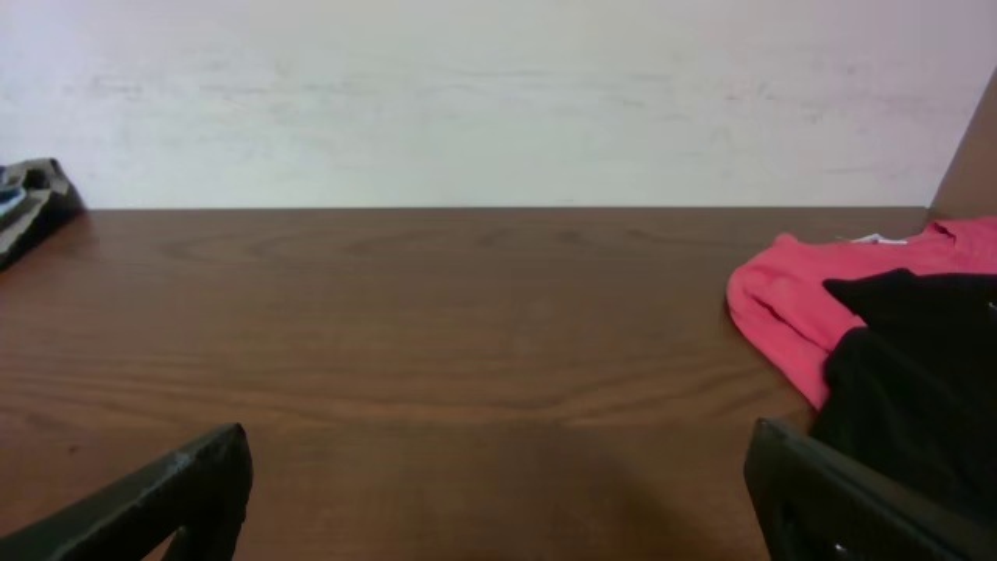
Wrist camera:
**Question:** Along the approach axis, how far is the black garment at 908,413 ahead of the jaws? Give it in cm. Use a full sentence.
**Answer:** Along the tool axis, the black garment at 908,413 sits beyond the tool tip by 17.8 centimeters.

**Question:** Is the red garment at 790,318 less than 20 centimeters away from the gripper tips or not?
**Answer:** No

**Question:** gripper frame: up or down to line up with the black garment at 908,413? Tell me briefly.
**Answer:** Shift down.

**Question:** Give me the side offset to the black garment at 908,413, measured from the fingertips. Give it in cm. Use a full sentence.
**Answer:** To be in line with the black garment at 908,413, the fingertips should slide 25.7 centimeters right.

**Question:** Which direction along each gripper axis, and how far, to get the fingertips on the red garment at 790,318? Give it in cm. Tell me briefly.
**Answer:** Shift 23.7 centimeters right, 12.6 centimeters down and 28.4 centimeters forward.

